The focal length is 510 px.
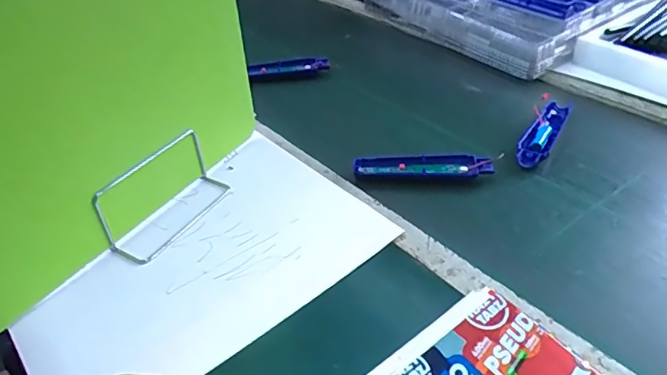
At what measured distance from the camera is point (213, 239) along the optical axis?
57.9 centimetres

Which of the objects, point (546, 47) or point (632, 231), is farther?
point (546, 47)

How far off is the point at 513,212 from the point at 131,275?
433mm

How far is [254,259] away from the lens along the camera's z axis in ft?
1.797

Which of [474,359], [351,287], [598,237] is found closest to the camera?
[474,359]

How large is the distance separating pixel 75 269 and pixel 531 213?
509mm

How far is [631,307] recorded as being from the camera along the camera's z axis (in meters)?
0.494

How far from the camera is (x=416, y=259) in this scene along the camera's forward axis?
1.765 ft

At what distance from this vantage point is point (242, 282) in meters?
0.532

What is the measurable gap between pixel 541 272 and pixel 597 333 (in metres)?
0.079

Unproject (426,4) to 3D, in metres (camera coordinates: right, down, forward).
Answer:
(0.170, -0.334, 0.937)

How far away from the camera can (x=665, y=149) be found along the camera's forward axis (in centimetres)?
68.6

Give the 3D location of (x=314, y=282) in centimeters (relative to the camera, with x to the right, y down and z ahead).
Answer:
(-2.0, 10.1, 54.0)

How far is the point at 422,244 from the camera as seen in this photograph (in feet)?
1.809

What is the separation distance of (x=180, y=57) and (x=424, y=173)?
324 millimetres

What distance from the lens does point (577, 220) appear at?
581 mm

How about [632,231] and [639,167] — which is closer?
[632,231]

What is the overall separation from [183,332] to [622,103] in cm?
69.6

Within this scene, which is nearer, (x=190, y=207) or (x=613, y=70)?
(x=190, y=207)

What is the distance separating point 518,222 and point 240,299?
12.72 inches

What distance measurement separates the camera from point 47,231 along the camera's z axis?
0.481m

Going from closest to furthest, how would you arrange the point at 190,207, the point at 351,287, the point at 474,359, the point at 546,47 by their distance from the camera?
the point at 474,359 → the point at 351,287 → the point at 190,207 → the point at 546,47

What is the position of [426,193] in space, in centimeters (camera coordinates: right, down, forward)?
(11.6, 0.7, 63.8)
